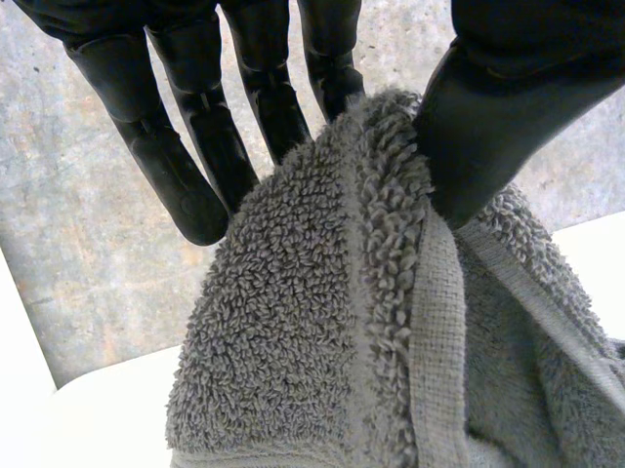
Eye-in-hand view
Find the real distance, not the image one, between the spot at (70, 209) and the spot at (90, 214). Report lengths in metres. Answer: 0.028 metres
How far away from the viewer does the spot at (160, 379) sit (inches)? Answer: 21.6 inches
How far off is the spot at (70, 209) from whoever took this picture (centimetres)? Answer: 58.6 centimetres
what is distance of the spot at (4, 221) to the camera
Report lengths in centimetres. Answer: 56.8 centimetres
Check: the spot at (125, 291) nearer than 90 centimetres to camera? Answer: yes
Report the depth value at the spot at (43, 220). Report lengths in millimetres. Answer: 580 millimetres
